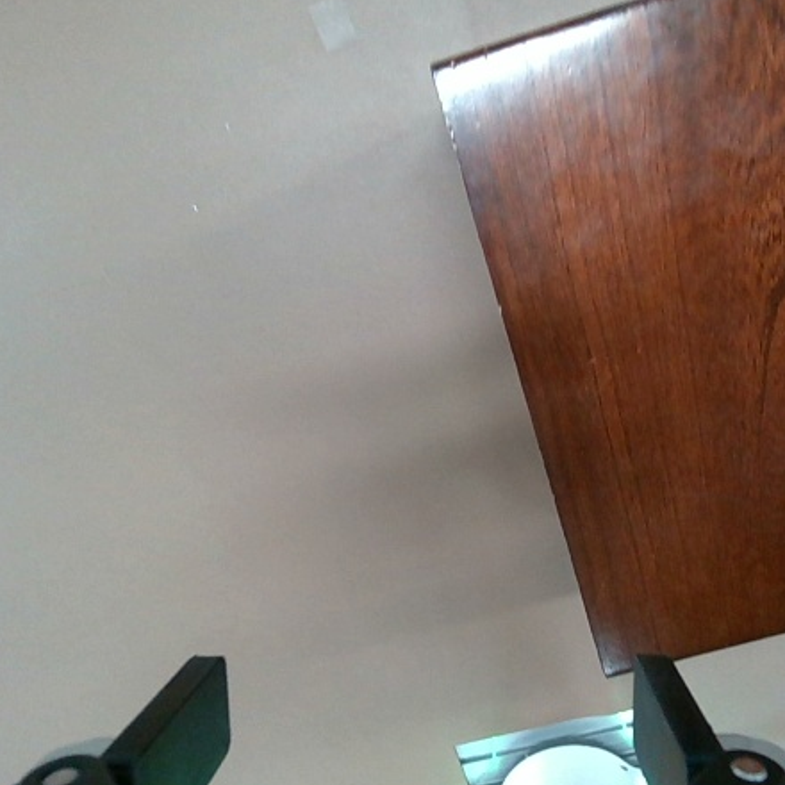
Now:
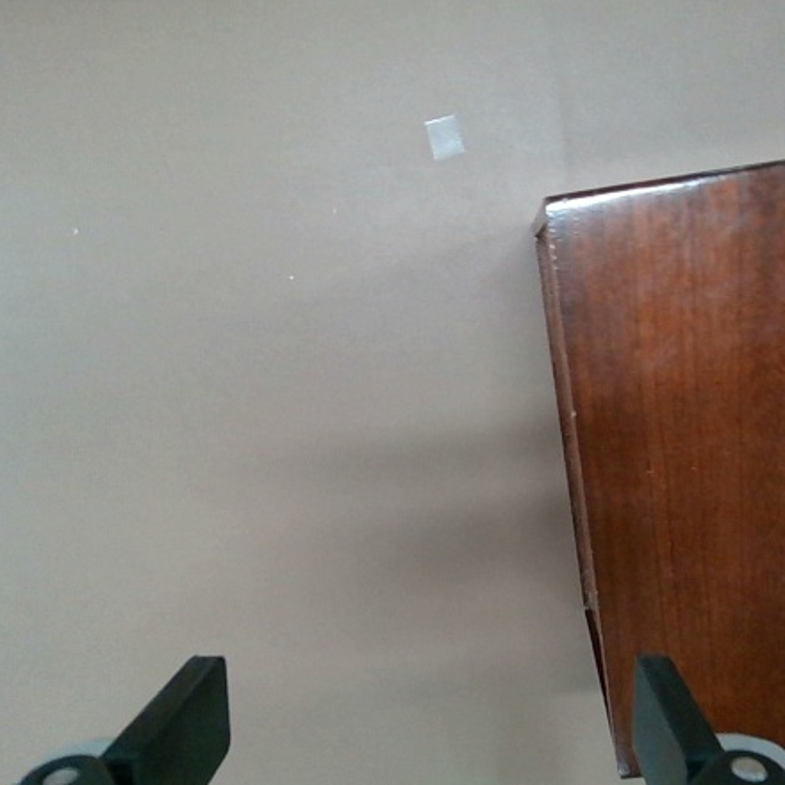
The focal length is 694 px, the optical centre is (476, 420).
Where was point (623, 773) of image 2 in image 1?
[609, 671]
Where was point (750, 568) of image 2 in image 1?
[711, 448]
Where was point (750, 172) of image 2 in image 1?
[660, 0]
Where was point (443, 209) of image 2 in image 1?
[346, 107]
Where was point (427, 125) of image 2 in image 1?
[311, 12]
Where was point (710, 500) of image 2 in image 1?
[661, 382]
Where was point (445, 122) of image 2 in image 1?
[330, 5]
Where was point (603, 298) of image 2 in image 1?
[513, 174]
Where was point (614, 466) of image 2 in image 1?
[553, 360]
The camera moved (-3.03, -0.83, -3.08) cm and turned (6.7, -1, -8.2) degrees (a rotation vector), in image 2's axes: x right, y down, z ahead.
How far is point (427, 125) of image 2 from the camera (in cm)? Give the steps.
Match in image 1: (311, 12)
Lens distortion: small
Without the rotation = (311, 12) rotated by (-6.7, 1, 8.2) degrees = (384, 99)
Shift in x = 384 - 427 = -43 px
Pixels from centre = 384 - 476 = -92 px
Depth = (focal length · move right - pixels from centre · move ahead) / shift = (694 · (-3.03) - (-92) · (-3.08)) / (-43) = (-2102.82 - 283.36) / (-43) = -2386.18 / (-43) = 55.5 cm
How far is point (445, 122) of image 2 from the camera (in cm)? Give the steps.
Match in image 1: (330, 5)
Lens distortion: small
Without the rotation = (330, 5) rotated by (-6.7, 1, 8.2) degrees = (402, 95)
Shift in x = 402 - 445 = -43 px
Pixels from centre = 402 - 476 = -74 px
Depth = (focal length · move right - pixels from centre · move ahead) / shift = (694 · (-3.03) - (-74) · (-3.08)) / (-43) = (-2102.82 - 227.92) / (-43) = -2330.74 / (-43) = 54.2 cm
